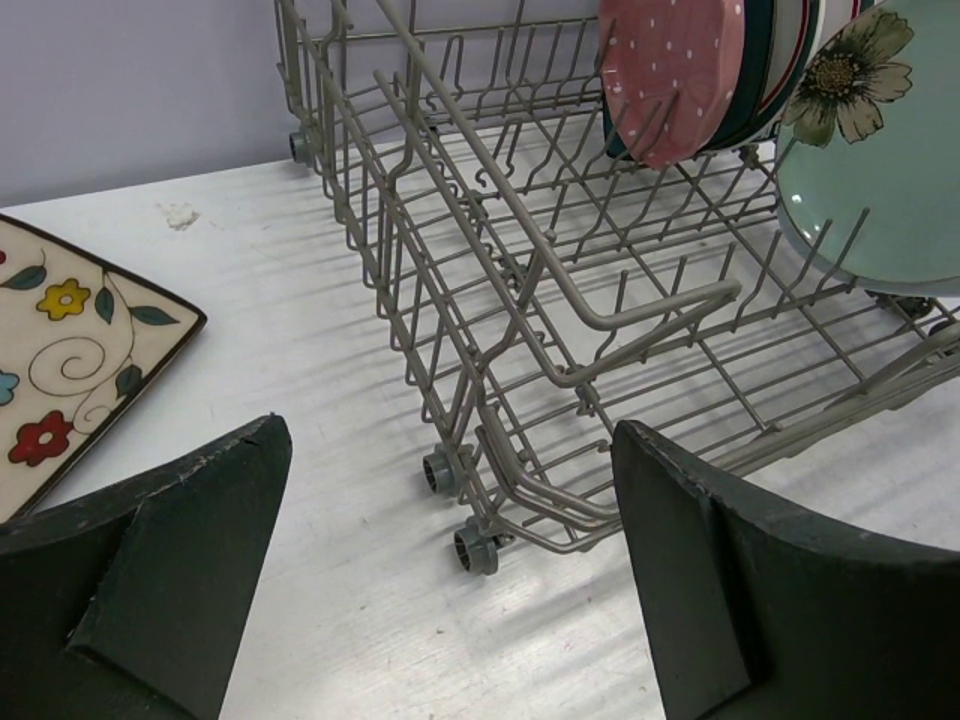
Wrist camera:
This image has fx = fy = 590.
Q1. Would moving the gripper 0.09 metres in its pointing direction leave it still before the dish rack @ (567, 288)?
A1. No

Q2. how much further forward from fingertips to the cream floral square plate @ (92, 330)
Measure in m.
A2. 0.196 metres

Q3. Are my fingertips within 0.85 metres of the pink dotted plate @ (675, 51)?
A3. Yes

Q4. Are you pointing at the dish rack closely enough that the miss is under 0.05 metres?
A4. Yes

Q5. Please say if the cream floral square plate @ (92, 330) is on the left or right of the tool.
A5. Left

